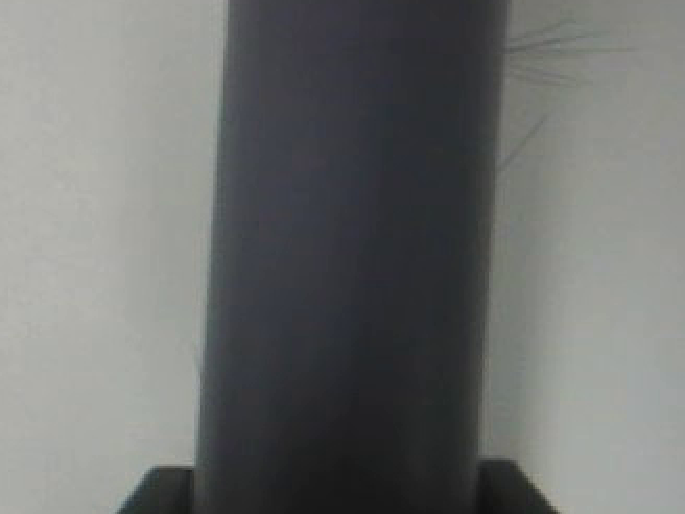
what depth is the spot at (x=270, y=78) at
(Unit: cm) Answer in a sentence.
It's roughly 9.8 centimetres from the lens.

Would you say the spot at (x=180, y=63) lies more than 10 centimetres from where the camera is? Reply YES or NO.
YES

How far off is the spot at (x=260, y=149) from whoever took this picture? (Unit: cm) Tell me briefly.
Roughly 9.8 centimetres.

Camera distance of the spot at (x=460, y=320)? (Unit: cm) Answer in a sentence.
The depth is 10.0 centimetres.

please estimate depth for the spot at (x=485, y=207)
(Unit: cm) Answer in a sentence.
The depth is 10.3 centimetres.

